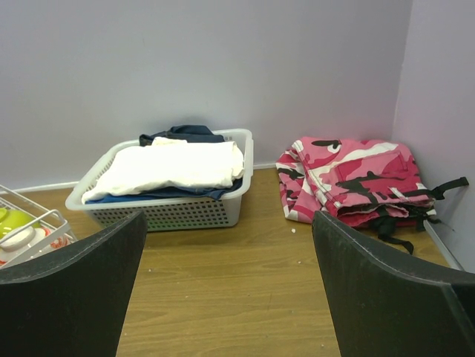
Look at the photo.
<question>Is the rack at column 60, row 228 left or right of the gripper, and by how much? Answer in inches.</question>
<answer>11.0 in to the left, roughly.</answer>
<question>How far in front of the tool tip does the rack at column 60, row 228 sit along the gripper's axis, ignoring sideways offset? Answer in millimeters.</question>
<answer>160 mm in the pointing direction.</answer>
